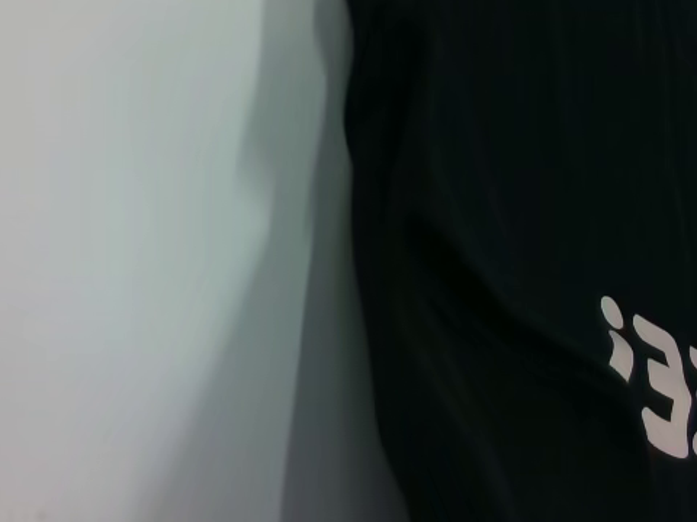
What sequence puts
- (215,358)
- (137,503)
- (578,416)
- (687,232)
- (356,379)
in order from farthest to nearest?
(687,232) > (578,416) > (356,379) > (215,358) > (137,503)

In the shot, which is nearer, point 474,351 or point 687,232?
point 474,351

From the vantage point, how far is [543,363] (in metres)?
0.273

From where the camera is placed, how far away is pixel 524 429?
26.6 cm

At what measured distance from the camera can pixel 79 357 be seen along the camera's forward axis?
18.2cm

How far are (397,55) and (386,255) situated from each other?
6.4cm

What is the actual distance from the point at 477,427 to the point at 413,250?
5.0cm

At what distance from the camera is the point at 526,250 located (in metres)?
0.311

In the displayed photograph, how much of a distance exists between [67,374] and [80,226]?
3.4 cm

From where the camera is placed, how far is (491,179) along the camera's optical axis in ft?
0.997

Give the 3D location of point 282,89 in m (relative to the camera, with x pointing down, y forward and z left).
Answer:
(-0.050, 0.255, 0.019)

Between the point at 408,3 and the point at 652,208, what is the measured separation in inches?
7.03

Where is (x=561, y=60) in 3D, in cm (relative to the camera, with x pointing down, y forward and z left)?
(-8.5, 37.7, -8.9)

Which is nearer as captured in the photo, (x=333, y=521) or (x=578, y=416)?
(x=333, y=521)

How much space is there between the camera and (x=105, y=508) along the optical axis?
0.175 m

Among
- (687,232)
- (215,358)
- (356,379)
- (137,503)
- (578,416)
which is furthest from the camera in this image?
(687,232)

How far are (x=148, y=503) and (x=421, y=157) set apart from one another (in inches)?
4.68

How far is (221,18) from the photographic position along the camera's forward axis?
24.7cm

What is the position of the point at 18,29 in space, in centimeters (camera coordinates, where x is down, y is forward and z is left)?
(-5.2, 19.8, 7.5)

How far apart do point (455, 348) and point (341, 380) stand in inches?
1.38

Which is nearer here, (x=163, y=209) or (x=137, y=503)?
(x=137, y=503)

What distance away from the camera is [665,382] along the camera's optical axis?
347 millimetres

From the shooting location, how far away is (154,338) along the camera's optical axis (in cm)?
19.6
